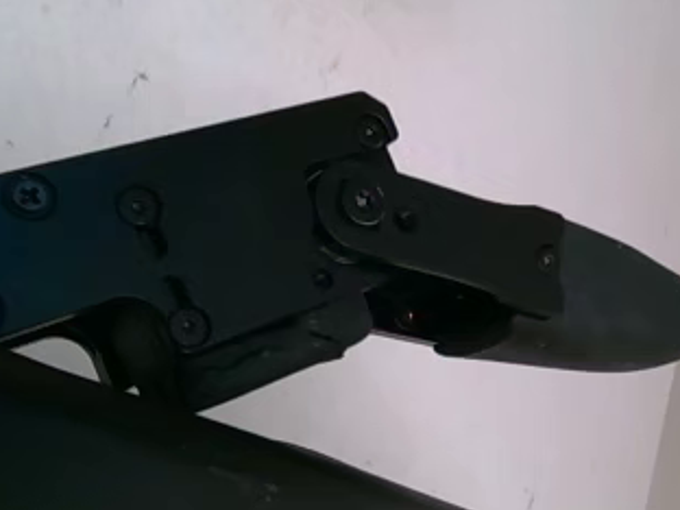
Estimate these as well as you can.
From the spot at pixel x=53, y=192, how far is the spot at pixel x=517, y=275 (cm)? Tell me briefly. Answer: About 5.2 centimeters, straight-line.
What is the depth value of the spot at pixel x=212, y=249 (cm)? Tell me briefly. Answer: That's 8.5 centimeters.
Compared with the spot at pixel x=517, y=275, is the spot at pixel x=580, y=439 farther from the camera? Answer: yes
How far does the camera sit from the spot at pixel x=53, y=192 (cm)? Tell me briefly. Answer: Somewhere near 7.9 centimeters.
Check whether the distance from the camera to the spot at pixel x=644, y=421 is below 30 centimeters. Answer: no
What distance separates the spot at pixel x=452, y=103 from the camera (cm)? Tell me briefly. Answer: The spot at pixel x=452, y=103 sits about 35.8 centimeters away.
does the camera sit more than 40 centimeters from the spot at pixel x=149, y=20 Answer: no
